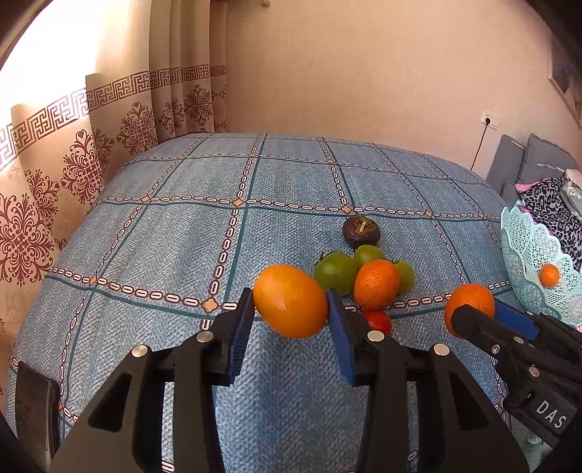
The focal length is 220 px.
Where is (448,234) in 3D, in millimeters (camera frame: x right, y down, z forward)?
(209, -5, 239)

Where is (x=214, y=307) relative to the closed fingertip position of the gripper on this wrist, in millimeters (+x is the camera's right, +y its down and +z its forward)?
(-55, 17, 25)

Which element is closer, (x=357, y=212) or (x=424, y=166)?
(x=357, y=212)

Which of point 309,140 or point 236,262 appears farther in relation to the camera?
point 309,140

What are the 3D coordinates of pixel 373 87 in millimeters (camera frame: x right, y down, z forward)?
(410, -728, 844)

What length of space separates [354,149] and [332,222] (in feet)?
0.845

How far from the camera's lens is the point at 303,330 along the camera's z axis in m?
0.105

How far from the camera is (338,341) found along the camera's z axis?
8.8 centimetres

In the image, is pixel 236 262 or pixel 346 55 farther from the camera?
pixel 346 55

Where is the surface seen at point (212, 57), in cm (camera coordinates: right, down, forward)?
(-33.0, -78.5, 68.9)

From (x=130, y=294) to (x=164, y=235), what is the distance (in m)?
0.073

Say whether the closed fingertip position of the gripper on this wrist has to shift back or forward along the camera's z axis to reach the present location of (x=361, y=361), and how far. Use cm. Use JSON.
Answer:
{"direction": "back", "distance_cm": 6.2}

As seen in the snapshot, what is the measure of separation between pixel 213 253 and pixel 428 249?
0.747 feet

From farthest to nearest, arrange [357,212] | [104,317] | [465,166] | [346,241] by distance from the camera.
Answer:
1. [465,166]
2. [357,212]
3. [346,241]
4. [104,317]

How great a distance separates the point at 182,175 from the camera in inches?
11.18

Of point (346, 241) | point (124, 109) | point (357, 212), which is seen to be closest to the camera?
point (346, 241)

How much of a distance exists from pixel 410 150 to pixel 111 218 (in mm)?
1301

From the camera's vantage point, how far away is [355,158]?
380 millimetres

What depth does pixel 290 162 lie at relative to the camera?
0.331 metres

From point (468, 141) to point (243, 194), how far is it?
56.61 inches

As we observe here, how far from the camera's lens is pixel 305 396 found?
0.117 m

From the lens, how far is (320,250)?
209 mm

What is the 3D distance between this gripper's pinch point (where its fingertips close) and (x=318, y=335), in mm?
45

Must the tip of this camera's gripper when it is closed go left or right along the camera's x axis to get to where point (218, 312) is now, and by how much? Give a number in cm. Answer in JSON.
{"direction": "left", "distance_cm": 5.1}

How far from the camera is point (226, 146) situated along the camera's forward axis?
372 millimetres

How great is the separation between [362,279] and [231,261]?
10.9cm

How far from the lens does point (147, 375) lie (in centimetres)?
5.4
